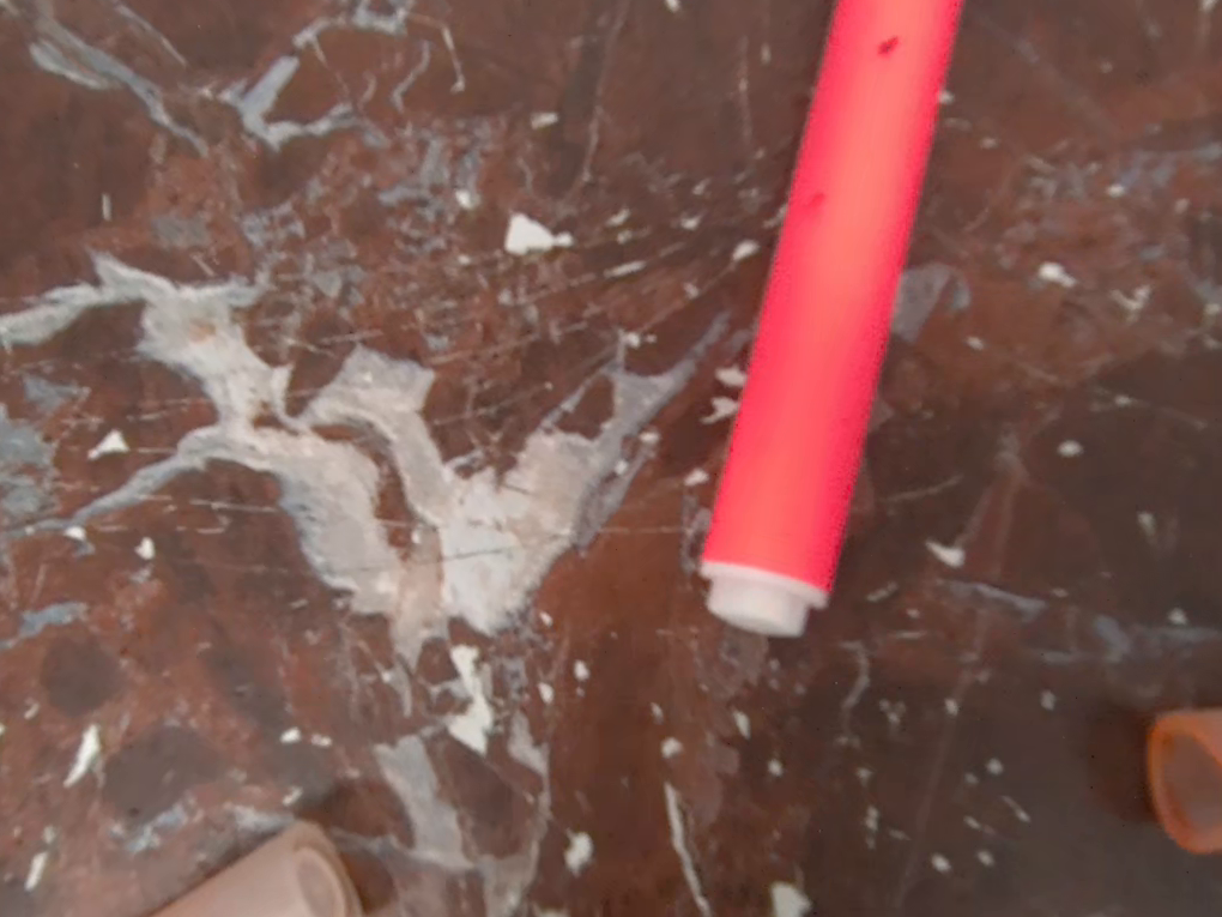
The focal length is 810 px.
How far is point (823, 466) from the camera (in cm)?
9.4
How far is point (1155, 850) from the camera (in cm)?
10.4
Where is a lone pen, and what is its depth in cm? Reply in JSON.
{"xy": [839, 216], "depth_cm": 9.6}
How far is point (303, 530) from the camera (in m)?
0.106
